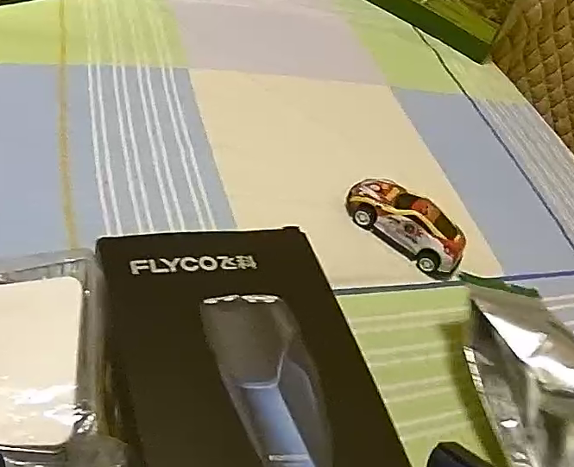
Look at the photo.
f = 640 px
<question>Give the depth of pixel (253, 78) relative to the camera. [inches] A rough figure will do.</question>
<answer>16</answer>
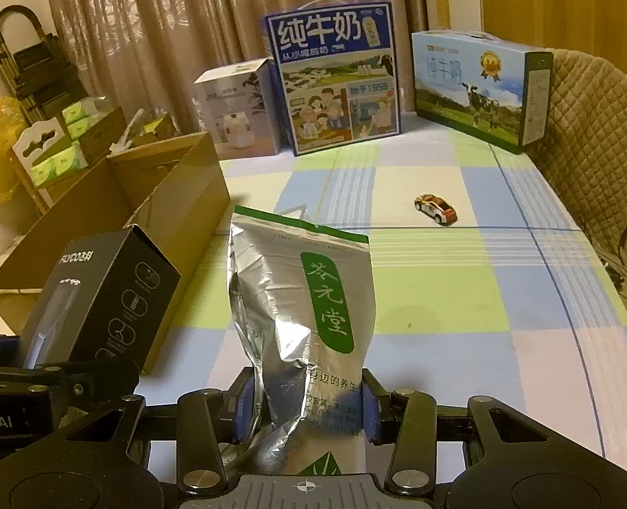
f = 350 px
<question>Give the depth of pixel (517, 254) relative to the camera. [inches] A rough figure will do.</question>
<answer>15</answer>
